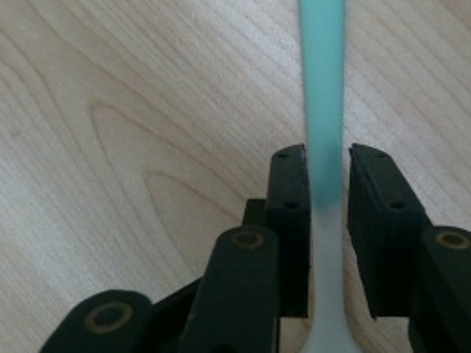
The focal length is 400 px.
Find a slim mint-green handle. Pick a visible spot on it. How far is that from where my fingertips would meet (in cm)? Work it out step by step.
Where the fingertips would meet: at (325, 174), depth ≈ 11.2 cm
Slim mint-green handle: at (316, 38), depth ≈ 12.6 cm
Ahead = object depth − fingertip depth = 12.6 − 11.2 = 1.4 cm
Right of the fingertips ≈ -0.2 cm
Down from the fingertips ≈ -4.3 cm
Total distance = √(ahead² + right² + down²) = √(1.4² + (-0.2)² + (-4.3)²) = 4.5 cm
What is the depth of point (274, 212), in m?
0.07
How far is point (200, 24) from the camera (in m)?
0.13
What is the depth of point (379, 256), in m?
0.07
